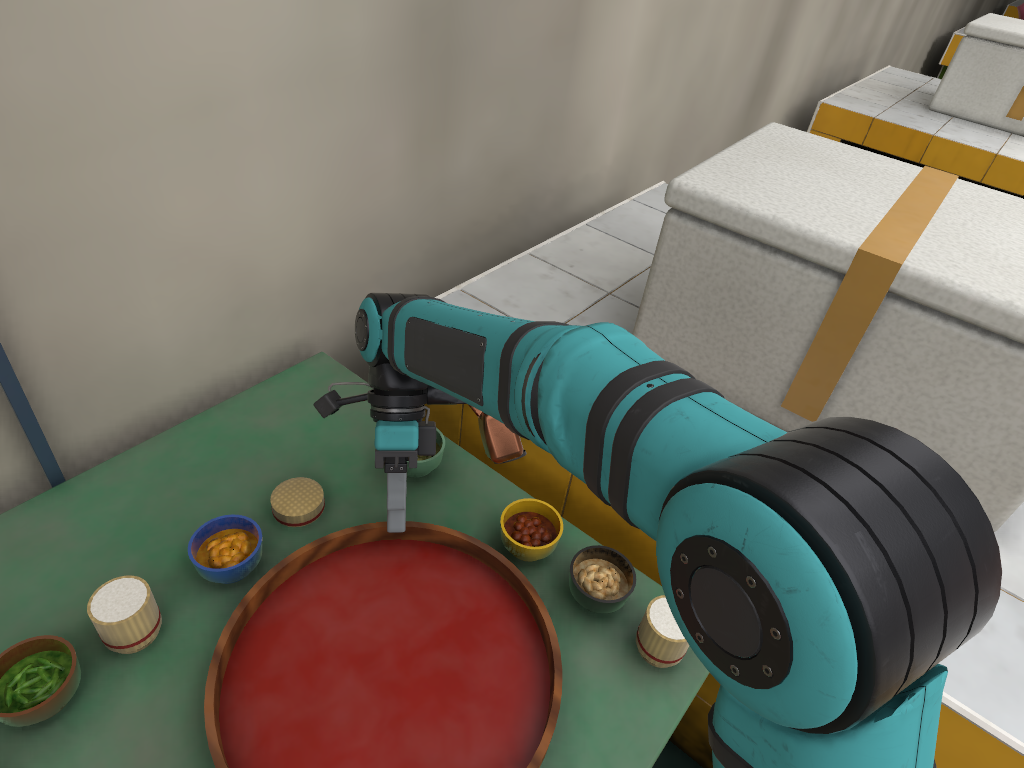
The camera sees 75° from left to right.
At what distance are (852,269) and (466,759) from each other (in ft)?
2.259

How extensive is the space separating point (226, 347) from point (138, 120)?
0.340 meters

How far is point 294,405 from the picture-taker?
39.08 inches

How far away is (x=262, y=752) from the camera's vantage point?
0.609m

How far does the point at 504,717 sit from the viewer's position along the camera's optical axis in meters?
0.657

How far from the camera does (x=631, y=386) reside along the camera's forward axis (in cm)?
37.6

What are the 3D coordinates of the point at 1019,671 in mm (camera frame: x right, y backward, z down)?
(546, -715, 309)

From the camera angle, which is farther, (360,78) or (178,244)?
(360,78)

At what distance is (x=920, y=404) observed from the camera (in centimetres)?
82.8

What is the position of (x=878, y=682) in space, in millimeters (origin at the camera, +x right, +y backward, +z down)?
(138, -249, 112)

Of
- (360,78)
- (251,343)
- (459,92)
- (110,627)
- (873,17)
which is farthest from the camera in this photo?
(873,17)

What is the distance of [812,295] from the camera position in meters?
0.847

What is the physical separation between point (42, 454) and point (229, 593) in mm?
297

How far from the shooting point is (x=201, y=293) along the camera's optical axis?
2.948 feet

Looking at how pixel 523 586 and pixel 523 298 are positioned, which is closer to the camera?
pixel 523 586

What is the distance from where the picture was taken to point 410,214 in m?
1.149

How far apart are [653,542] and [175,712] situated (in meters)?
0.563

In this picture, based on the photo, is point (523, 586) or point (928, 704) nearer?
point (928, 704)

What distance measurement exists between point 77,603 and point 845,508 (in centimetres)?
77.9

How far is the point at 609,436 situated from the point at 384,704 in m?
0.437

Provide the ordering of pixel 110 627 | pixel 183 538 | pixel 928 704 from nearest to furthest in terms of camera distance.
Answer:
pixel 928 704
pixel 110 627
pixel 183 538

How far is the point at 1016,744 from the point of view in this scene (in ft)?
2.142

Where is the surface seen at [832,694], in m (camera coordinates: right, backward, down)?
(0.124, -0.257, 0.120)
